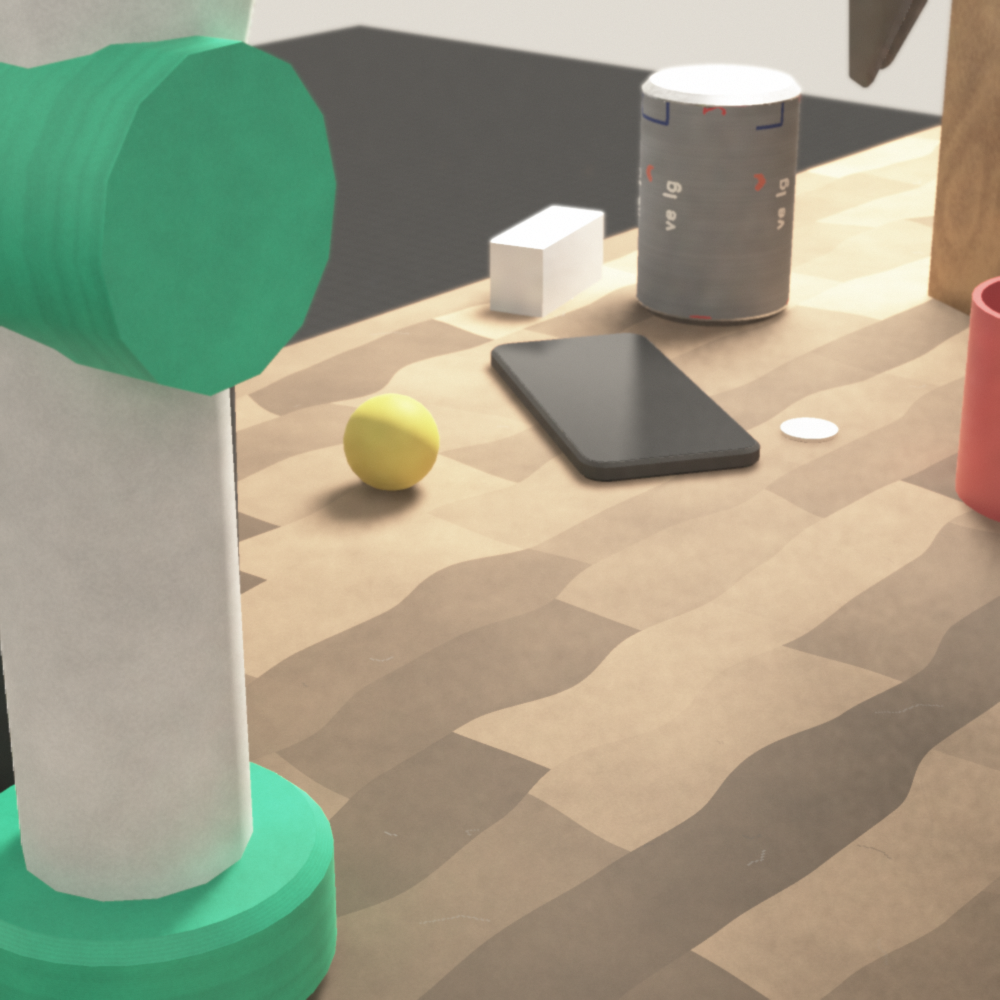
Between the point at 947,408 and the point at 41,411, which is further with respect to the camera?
the point at 947,408

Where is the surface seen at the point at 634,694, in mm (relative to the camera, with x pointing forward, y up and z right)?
(643, -60, 42)

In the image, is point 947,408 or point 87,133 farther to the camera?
point 947,408

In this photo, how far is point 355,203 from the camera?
15.952 ft

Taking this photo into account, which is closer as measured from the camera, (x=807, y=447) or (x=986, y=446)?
(x=986, y=446)

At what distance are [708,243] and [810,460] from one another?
175 mm

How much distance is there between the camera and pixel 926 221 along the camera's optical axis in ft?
3.80

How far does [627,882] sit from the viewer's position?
1.793ft

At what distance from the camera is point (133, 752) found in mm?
462

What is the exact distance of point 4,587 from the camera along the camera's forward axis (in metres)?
0.46

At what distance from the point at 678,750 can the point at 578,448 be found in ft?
0.74

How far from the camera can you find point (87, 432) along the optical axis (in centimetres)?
43.3

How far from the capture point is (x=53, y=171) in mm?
397

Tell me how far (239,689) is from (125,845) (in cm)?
4.4

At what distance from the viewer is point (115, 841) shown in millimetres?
471

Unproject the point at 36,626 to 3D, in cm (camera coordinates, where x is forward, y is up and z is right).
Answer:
(45.4, -2.8, -10.1)

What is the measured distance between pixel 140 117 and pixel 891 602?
38.5cm

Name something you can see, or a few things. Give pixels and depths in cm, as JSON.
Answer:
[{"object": "ball", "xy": [391, 442], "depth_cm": 77.3}, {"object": "can", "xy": [717, 194], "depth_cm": 95.4}]
